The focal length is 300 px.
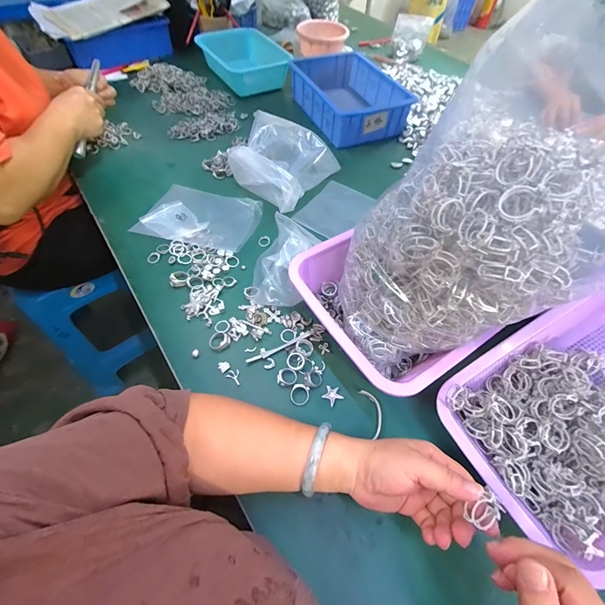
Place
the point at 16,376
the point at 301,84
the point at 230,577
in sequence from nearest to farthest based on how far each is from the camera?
the point at 230,577 → the point at 301,84 → the point at 16,376

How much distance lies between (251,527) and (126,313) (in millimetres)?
823

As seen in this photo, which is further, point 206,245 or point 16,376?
point 16,376

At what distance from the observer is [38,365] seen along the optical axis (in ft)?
3.536

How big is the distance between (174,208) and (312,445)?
47.8 centimetres

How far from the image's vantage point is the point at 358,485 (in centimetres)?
27.6

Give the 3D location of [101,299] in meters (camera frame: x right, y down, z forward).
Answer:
(-0.559, -0.008, 0.846)

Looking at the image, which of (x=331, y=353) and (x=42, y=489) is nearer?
(x=42, y=489)

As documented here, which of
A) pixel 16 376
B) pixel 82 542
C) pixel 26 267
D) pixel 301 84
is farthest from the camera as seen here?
pixel 16 376

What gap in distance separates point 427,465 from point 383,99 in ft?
2.673

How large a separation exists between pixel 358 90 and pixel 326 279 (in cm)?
71.0

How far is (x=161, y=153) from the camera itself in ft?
2.200

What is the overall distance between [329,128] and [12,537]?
0.794 m

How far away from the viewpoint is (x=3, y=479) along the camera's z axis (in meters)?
0.155

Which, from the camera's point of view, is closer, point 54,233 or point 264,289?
point 264,289

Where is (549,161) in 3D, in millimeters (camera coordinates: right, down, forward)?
(485, -277, 597)

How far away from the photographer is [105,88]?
650mm

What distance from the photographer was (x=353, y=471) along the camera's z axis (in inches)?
10.86

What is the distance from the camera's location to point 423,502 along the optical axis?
28.8cm

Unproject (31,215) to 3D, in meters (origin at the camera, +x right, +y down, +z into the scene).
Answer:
(-0.529, -0.170, 0.592)

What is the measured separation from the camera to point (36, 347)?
1.101 m

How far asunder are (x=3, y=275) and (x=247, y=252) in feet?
1.745

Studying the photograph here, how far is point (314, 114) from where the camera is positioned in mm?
740
